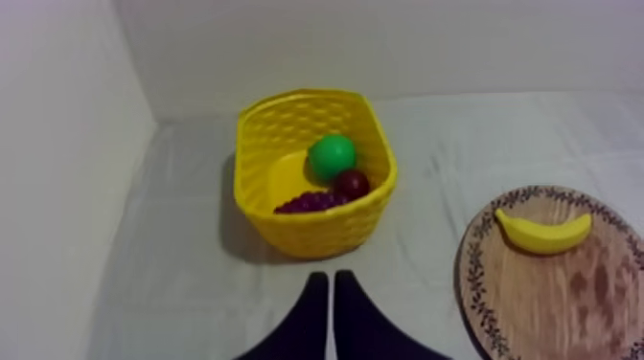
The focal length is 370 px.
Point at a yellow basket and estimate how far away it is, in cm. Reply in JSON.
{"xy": [316, 225], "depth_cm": 38.3}
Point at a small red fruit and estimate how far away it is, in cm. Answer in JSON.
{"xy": [352, 183], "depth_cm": 49.9}
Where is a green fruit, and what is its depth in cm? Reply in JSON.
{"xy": [332, 155], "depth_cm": 52.0}
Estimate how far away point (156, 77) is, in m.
0.639
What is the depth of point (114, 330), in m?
0.405
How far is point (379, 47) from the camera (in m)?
0.622
